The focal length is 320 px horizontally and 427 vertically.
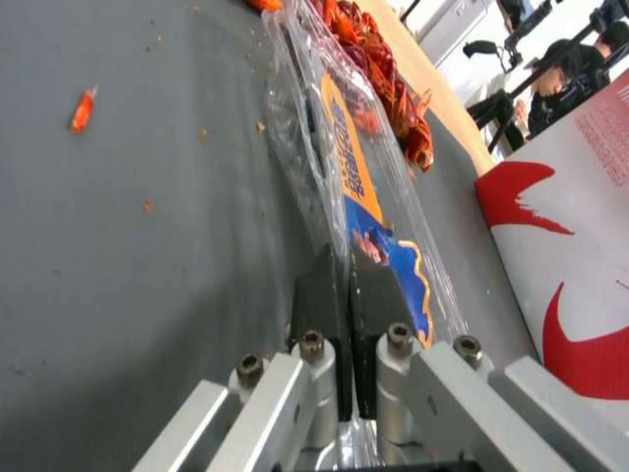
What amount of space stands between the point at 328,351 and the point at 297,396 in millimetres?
17

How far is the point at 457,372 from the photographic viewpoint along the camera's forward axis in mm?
78

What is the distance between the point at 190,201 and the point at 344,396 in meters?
0.079

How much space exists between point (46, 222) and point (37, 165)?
14mm

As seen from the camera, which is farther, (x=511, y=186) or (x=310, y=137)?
(x=511, y=186)

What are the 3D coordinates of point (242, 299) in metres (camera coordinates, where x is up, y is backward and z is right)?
(-0.018, -0.123, -0.027)

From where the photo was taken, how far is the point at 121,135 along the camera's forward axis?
114 mm

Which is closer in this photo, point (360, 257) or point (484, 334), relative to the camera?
point (360, 257)

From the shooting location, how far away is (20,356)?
7.4cm

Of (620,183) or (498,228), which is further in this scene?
(498,228)

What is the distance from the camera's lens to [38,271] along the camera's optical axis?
0.270 ft

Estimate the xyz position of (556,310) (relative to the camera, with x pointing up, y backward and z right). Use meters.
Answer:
(-0.066, -0.384, 0.300)

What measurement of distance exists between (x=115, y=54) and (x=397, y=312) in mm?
131

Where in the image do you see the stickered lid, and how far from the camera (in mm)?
[356,197], 163 mm

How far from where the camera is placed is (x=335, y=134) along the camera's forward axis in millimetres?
169

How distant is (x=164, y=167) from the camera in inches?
4.77

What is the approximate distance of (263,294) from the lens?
0.132 metres

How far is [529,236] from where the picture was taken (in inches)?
16.65
